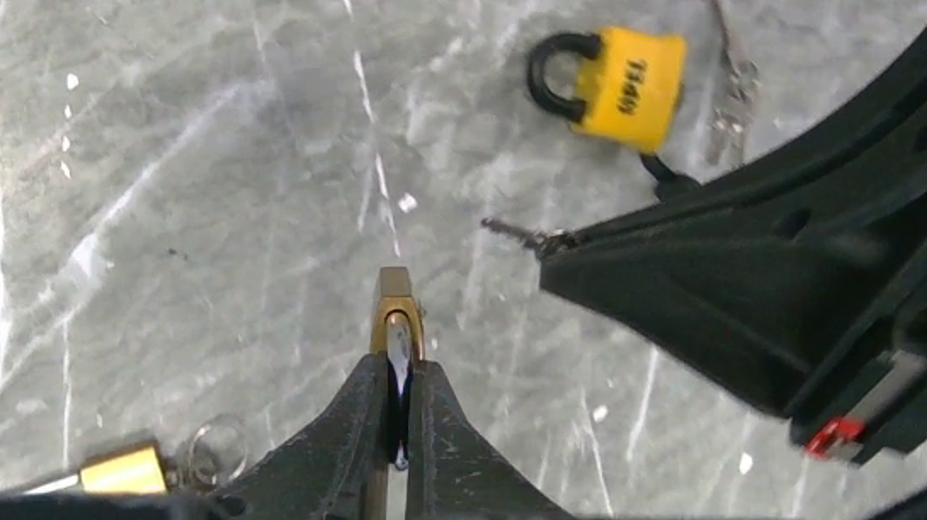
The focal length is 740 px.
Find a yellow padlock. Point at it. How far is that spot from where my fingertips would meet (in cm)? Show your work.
Where the fingertips would meet: at (406, 376), depth ≈ 14.9 cm
Yellow padlock: at (621, 106), depth ≈ 30.0 cm
Forward = object depth - fingertip depth = 30.0 - 14.9 = 15.1 cm
Right of the fingertips ≈ 8.2 cm
Down from the fingertips ≈ -9.3 cm
Straight-line distance = √(forward² + right² + down²) = √(15.1² + 8.2² + (-9.3)²) = 19.5 cm
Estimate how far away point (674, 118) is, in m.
0.342
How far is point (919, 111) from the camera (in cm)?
14.6
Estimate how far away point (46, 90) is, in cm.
24.3
